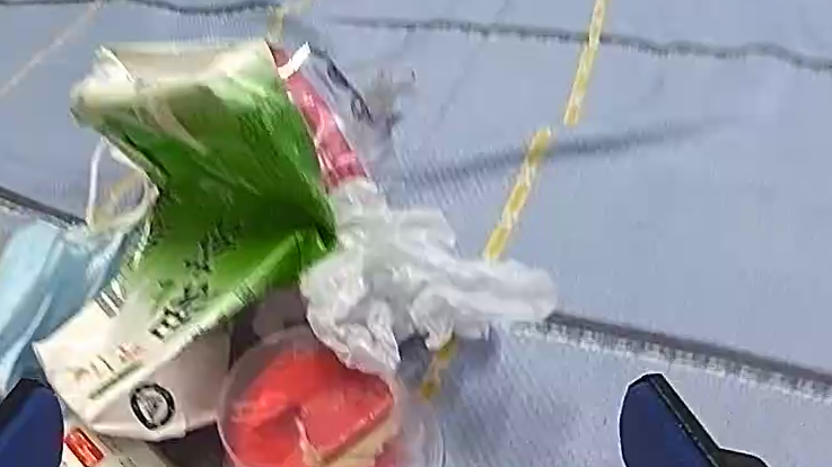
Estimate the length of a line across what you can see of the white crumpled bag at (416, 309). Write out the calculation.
Physical size ≈ 3.5 cm
Endpoints: (385, 378), (452, 231)
Size in the image = √((452 − 385)² + (378 − 231)²) = 162 px
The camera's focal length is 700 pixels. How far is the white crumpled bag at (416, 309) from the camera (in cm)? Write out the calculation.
Depth = focal length × physical size / size in the image = 700 × 3.5 / 162 = 15.1 cm
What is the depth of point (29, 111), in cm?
34.2
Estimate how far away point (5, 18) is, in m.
0.456
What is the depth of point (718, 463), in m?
0.080
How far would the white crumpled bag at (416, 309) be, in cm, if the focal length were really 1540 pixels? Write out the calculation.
Depth = focal length × physical size / size in the image = 1540 × 3.5 / 162 = 33.3 cm
